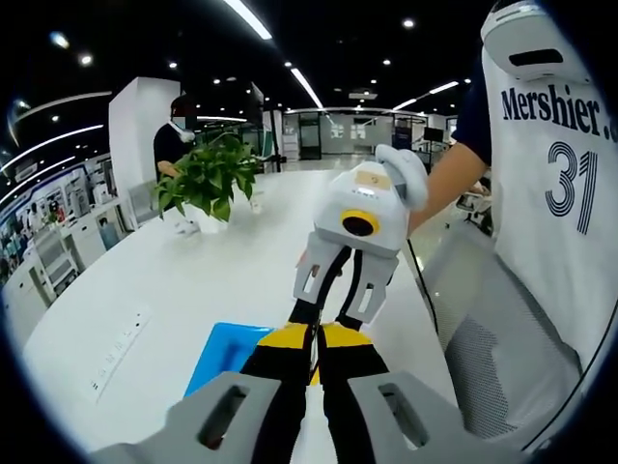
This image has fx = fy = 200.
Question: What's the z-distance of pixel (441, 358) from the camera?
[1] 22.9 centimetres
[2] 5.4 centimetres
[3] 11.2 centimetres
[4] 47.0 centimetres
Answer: [1]

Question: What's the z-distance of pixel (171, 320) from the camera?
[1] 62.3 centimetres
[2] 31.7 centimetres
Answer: [2]

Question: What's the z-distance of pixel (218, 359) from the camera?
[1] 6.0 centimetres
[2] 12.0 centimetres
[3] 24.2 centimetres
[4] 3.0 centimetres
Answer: [3]

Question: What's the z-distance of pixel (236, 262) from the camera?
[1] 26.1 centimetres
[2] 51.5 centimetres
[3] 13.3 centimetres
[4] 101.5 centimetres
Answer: [2]

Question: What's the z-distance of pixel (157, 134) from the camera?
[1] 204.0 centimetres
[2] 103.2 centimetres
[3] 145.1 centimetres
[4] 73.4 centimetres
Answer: [2]

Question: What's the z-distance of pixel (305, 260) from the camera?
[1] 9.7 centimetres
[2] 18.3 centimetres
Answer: [2]

